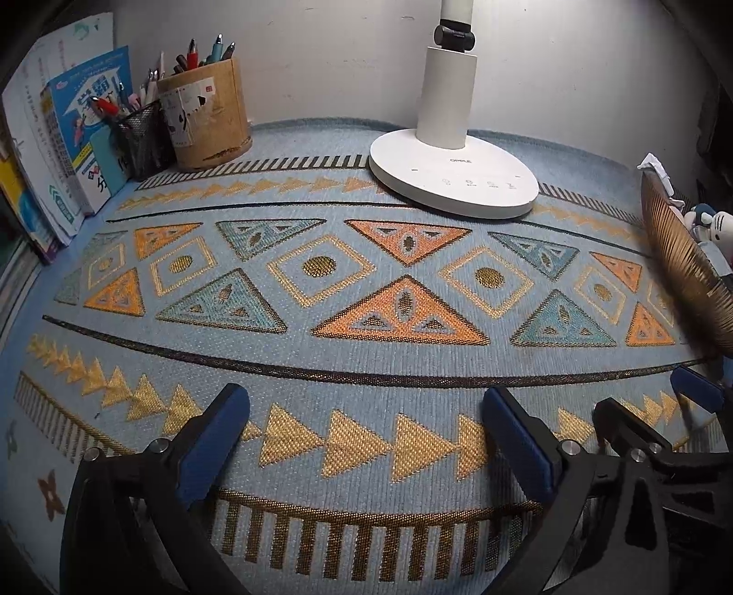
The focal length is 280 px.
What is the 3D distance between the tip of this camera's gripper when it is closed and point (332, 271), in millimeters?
61

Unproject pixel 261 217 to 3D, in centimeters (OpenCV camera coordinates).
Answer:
(-7.4, -6.4, 18.8)

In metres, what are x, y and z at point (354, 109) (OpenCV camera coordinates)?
(-0.010, -0.231, 0.273)

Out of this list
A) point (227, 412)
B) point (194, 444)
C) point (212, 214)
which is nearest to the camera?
point (194, 444)

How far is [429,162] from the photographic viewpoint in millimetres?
207

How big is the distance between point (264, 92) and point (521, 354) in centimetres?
36.9

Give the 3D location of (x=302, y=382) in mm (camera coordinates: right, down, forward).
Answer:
(-26, 34, 117)

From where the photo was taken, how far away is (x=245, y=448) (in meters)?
0.098

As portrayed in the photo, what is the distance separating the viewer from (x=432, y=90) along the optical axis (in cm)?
18.9

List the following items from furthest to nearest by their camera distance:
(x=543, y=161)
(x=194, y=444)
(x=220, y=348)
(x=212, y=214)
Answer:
(x=543, y=161)
(x=212, y=214)
(x=220, y=348)
(x=194, y=444)

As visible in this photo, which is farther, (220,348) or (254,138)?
(254,138)

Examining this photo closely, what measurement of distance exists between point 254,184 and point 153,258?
108 millimetres

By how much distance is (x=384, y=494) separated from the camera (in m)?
0.089

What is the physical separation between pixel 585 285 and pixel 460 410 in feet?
0.447

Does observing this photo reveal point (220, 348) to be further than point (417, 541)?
Yes

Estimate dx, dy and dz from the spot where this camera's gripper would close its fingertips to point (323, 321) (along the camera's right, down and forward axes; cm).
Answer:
(-1.9, -2.7, 0.6)

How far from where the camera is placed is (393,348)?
0.128 m

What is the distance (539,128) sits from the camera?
0.819ft

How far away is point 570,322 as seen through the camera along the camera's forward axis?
0.442ft

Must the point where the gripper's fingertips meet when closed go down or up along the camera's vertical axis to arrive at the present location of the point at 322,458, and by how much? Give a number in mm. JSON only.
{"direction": "down", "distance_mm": 25}

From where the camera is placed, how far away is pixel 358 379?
0.119m

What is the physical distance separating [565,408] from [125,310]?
0.868 ft

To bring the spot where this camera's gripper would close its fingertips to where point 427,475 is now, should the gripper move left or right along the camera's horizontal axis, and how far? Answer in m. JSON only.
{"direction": "right", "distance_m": 0.025}

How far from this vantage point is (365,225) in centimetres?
18.0

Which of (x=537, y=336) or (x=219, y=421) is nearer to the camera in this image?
(x=219, y=421)

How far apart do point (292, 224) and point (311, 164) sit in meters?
0.093

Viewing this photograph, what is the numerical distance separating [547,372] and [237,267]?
18.3 centimetres
